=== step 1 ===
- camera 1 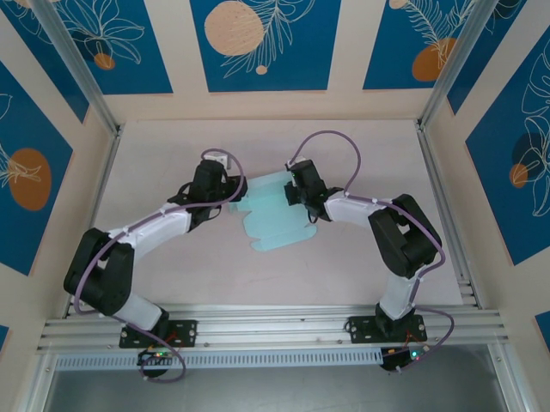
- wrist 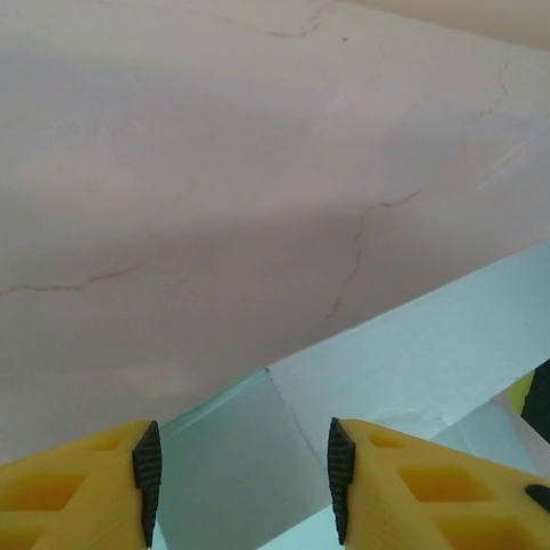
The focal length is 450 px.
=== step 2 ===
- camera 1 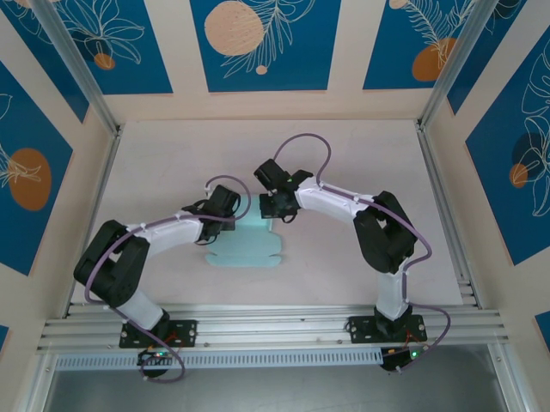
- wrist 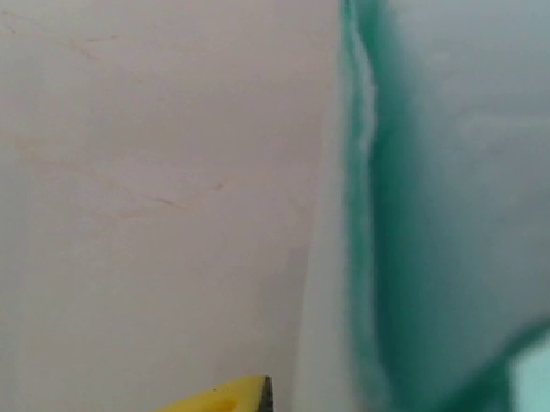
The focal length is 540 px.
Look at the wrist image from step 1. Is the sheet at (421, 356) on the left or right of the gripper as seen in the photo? Right
